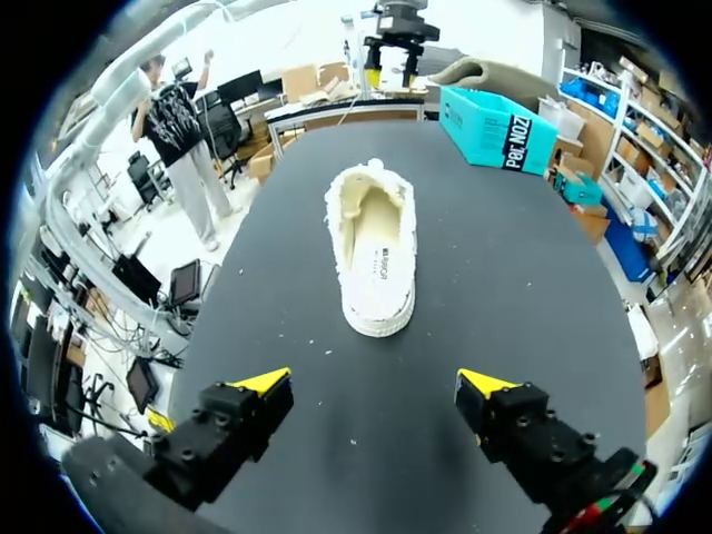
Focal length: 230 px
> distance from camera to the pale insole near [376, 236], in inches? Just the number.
11.2
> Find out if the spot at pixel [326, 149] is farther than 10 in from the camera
yes
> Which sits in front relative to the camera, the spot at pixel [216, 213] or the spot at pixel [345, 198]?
spot at pixel [345, 198]
